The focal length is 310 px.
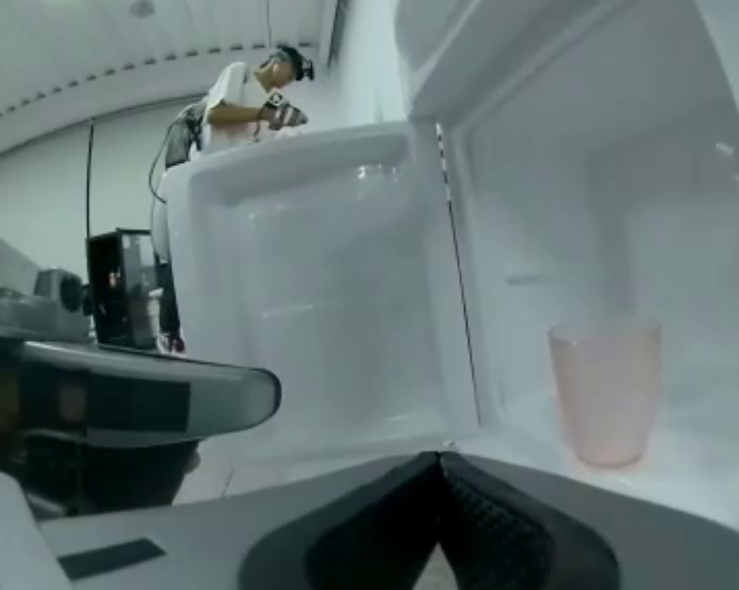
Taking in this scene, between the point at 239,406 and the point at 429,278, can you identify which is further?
the point at 429,278

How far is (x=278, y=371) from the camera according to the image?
1.157 ft

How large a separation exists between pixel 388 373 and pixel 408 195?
189mm

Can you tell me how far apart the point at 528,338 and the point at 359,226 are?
212mm

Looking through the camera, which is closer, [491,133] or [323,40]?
[491,133]

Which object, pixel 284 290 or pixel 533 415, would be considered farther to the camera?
pixel 284 290

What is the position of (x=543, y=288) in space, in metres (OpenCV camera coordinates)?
(0.173, -0.007, 0.280)

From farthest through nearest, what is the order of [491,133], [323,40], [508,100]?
[323,40]
[491,133]
[508,100]

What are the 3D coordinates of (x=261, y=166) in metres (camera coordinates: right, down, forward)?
(-0.118, -0.134, 0.325)

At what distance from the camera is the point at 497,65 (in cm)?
18.8

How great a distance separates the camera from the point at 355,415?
338mm

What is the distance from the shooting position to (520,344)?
0.282 meters

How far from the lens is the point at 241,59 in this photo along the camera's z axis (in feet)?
9.096

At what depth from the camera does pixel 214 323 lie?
34.0 cm

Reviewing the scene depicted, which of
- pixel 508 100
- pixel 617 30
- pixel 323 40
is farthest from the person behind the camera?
pixel 323 40

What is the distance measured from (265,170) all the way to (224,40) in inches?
138.28

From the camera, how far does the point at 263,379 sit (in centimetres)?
13.3

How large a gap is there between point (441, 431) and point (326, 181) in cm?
29.8

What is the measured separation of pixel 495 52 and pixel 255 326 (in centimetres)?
34.7

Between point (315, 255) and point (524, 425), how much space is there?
11.06 inches

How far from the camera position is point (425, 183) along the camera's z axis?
30.0cm

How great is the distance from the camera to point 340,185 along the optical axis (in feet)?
1.102

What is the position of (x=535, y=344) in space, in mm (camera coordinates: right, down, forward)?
(165, 51, 281)
